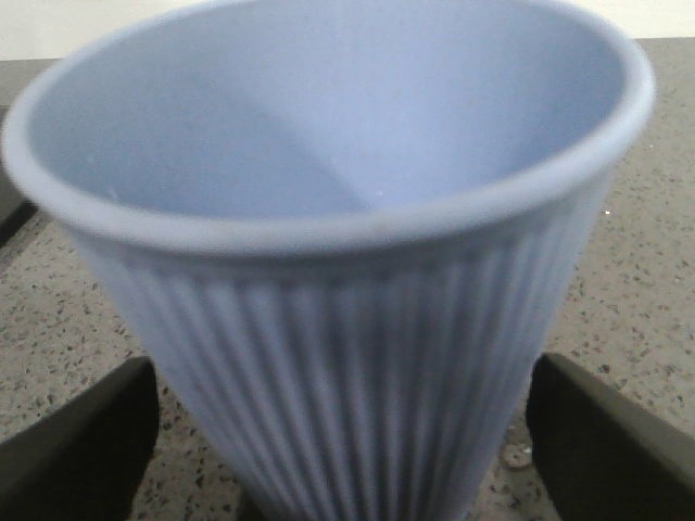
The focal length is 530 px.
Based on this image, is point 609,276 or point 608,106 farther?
point 609,276

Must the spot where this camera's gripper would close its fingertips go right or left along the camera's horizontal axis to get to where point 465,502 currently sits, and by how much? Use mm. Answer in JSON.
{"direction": "right", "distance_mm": 24}

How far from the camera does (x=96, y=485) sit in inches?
3.06

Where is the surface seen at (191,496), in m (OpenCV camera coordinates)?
(-0.041, 0.064, 0.138)

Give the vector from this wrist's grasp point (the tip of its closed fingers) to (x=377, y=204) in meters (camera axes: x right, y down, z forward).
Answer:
(0.006, -0.043, 0.012)

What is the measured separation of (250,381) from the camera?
0.06 meters

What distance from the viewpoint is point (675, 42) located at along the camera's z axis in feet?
1.16

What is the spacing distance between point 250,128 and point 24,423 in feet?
0.39

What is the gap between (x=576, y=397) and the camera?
9.3 centimetres

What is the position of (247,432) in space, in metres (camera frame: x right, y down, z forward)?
(-0.015, 0.026, 0.074)

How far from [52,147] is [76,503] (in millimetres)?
47

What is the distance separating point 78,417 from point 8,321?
0.448 feet

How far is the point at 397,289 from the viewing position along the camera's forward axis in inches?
1.97

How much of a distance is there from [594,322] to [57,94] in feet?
0.53

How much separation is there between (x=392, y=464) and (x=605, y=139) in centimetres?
5.4

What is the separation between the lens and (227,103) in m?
0.11

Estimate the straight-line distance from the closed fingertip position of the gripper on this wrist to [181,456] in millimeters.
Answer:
61

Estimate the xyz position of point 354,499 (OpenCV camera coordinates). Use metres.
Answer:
(0.000, 0.041, 0.087)

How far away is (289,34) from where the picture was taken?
4.21 inches

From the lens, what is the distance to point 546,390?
9.8 centimetres

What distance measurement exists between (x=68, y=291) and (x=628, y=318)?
20.1 cm

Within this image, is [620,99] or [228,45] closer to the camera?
[620,99]

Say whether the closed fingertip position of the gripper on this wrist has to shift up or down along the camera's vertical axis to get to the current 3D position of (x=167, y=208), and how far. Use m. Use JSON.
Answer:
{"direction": "up", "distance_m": 0.039}

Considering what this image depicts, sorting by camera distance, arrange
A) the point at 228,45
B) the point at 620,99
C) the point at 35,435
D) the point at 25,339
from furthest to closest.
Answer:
the point at 25,339 → the point at 228,45 → the point at 35,435 → the point at 620,99

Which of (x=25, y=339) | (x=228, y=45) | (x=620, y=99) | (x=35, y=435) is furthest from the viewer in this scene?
(x=25, y=339)

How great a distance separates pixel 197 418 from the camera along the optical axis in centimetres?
8.6

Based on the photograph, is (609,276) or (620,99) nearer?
(620,99)
